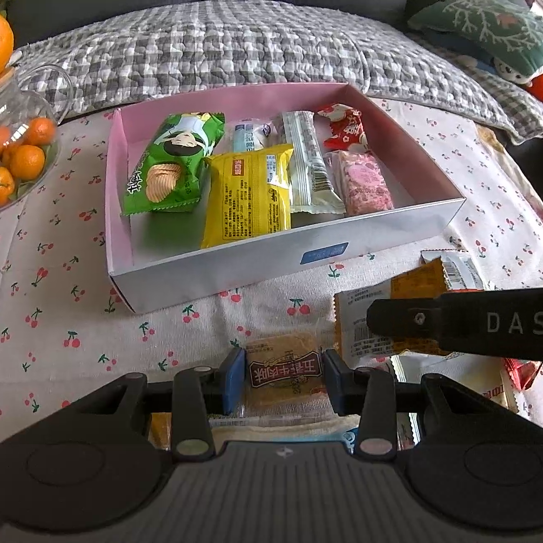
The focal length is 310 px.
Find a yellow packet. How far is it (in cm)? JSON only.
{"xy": [248, 194], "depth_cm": 19.0}
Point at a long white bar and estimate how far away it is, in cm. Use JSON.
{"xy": [307, 163], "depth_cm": 22.3}
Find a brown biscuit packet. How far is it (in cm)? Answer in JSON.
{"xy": [286, 368], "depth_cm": 14.7}
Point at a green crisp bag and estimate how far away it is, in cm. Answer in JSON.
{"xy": [171, 165], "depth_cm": 19.7}
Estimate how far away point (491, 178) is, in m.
0.317
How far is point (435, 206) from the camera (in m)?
0.199
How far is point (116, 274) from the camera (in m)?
0.141
